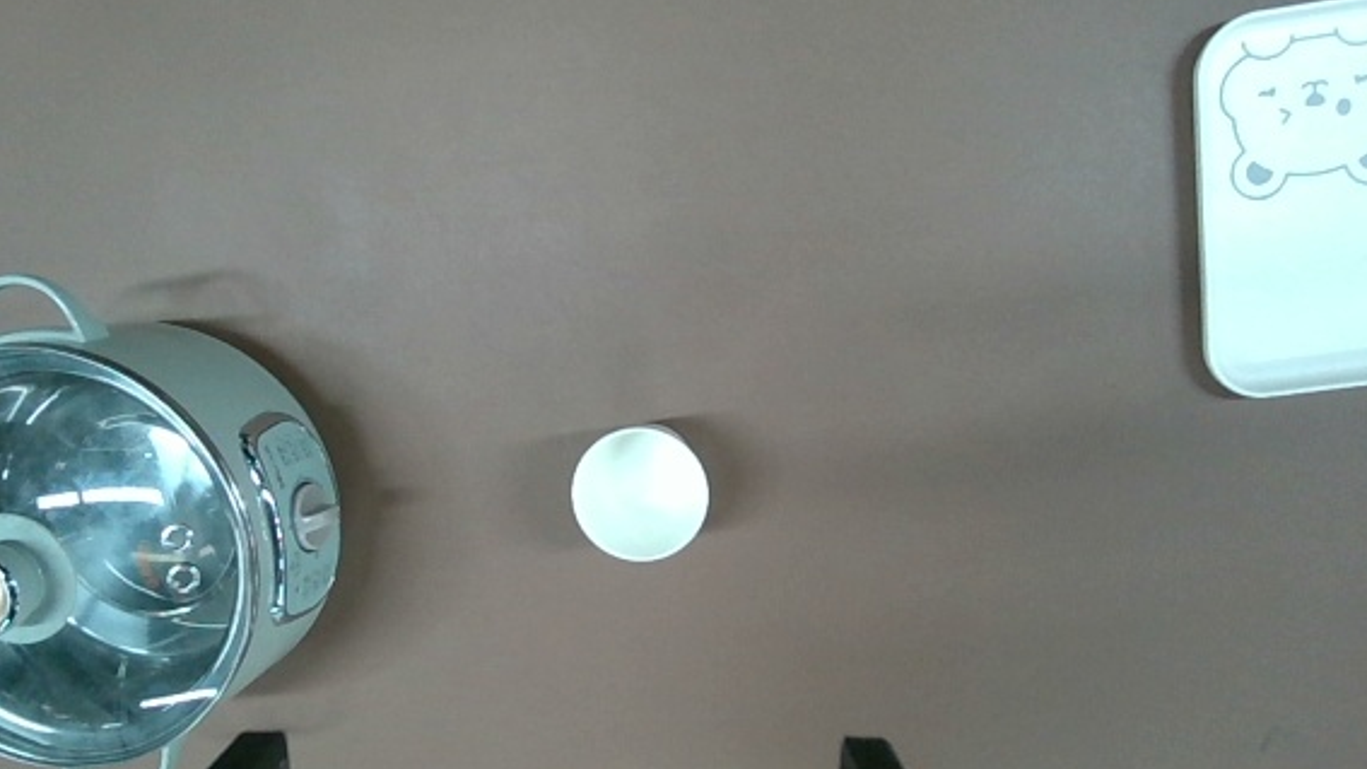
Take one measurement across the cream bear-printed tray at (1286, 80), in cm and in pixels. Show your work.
Real span ≈ 22.0 cm
Opposite edges: (1289, 8), (1289, 391)
Span in the image = 391 - 8 = 383 px
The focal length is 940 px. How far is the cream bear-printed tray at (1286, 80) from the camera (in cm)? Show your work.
Distance from the camera = focal length × real span / span in the image = 940 × 22.0 / 383 = 54.0 cm
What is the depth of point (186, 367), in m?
0.529
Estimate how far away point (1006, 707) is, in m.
0.614
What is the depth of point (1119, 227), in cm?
56.0
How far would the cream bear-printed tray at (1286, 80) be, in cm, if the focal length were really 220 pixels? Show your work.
Distance from the camera = focal length × real span / span in the image = 220 × 22.0 / 383 = 12.6 cm
